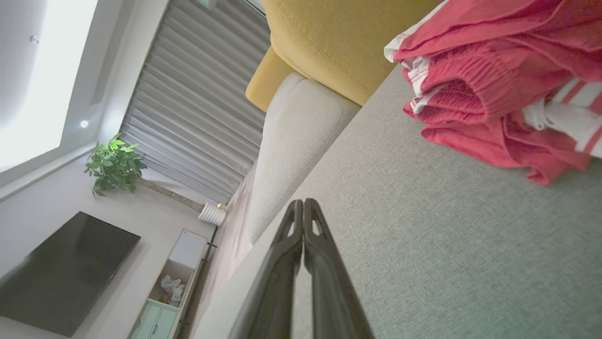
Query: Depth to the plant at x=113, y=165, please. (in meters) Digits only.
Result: 3.08
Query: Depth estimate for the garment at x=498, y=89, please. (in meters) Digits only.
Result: 0.12
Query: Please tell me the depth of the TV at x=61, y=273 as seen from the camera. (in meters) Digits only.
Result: 2.08
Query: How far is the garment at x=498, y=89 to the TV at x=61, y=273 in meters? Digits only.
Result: 3.19
